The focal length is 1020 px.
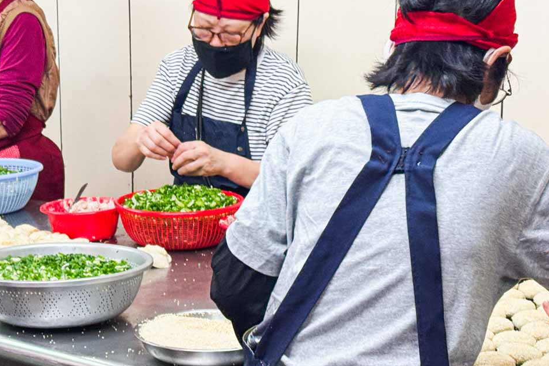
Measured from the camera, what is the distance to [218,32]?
3180mm

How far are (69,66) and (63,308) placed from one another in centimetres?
253

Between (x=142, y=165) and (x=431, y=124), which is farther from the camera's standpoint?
(x=142, y=165)

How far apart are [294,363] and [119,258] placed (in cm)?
89

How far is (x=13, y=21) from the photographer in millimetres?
3629

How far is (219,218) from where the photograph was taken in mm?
2848

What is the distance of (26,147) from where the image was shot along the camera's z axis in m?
3.74

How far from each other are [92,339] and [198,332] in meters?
0.25

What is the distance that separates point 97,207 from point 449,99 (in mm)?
1562

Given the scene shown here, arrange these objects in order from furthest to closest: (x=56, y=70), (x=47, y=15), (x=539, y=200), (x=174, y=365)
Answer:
(x=47, y=15)
(x=56, y=70)
(x=174, y=365)
(x=539, y=200)

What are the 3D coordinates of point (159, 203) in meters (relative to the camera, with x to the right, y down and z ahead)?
(-0.32, 0.06, 2.87)

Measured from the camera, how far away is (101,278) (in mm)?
2194

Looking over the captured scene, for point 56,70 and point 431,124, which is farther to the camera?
point 56,70

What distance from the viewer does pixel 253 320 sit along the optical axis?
1.82 m

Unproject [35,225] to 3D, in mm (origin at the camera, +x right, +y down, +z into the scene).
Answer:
(-749, 132, 3173)

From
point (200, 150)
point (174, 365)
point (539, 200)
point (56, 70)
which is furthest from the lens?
point (56, 70)

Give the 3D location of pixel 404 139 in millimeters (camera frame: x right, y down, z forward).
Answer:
(204, -69, 1621)

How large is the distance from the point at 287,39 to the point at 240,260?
89.0 inches

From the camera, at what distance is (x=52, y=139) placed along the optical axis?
4.69 m

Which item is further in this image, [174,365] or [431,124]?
[174,365]

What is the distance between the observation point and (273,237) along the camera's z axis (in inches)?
67.2

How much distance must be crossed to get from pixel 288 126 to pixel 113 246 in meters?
0.92

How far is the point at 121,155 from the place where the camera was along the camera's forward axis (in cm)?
337
